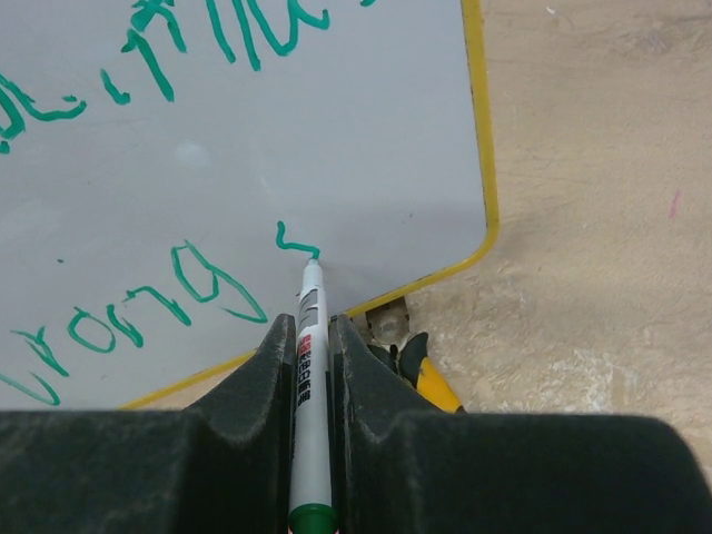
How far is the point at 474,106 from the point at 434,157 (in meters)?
0.021

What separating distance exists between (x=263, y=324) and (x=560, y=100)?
0.221 meters

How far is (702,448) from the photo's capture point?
34 mm

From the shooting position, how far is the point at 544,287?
245 millimetres

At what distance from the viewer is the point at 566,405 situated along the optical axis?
0.719 ft

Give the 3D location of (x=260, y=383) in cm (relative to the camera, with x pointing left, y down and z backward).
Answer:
(2.1, 2.5, -10.4)

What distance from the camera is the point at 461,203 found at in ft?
0.625

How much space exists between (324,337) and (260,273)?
63 mm

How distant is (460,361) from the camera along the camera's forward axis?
9.26 inches

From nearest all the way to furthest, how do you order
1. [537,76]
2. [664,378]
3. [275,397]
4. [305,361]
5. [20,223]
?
[275,397], [305,361], [20,223], [664,378], [537,76]

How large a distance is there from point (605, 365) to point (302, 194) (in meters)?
0.158

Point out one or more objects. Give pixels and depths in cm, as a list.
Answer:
- green marker (310, 293): 16.9 cm
- whiteboard (174, 168): 15.2 cm

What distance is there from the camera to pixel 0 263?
0.161 m

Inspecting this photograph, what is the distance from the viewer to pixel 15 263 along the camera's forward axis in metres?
0.162

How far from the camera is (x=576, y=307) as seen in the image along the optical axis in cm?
23.8

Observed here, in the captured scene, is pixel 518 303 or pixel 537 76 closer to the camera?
pixel 518 303

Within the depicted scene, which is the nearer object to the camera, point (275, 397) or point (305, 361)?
point (275, 397)

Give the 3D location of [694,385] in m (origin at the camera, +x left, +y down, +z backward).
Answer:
(-0.144, 0.051, -0.215)
